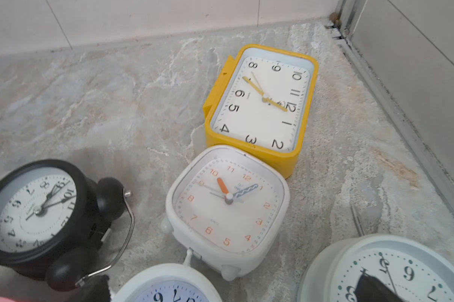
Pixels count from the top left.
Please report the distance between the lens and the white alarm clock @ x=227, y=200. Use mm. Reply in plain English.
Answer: 213 mm.
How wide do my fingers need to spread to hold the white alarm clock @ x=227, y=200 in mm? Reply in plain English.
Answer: Maybe 91 mm.
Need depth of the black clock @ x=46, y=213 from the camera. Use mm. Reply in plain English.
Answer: It's roughly 199 mm from the lens.
